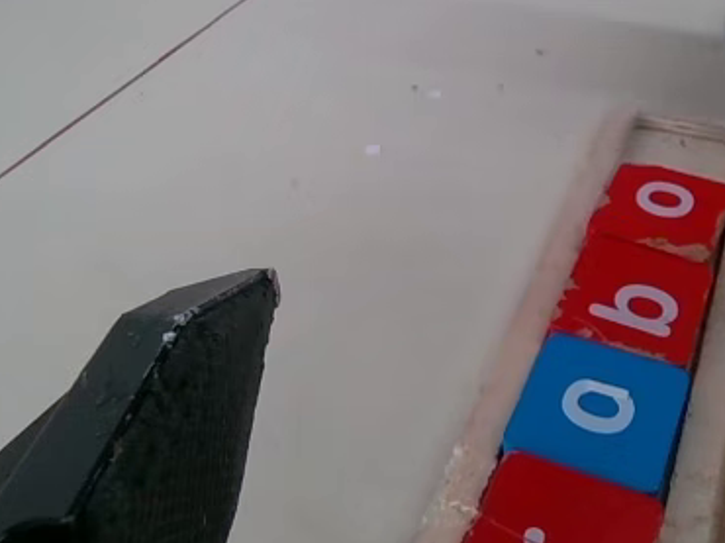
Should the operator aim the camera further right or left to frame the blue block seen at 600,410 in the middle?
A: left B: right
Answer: B
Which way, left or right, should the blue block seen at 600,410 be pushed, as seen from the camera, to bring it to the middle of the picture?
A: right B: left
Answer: B
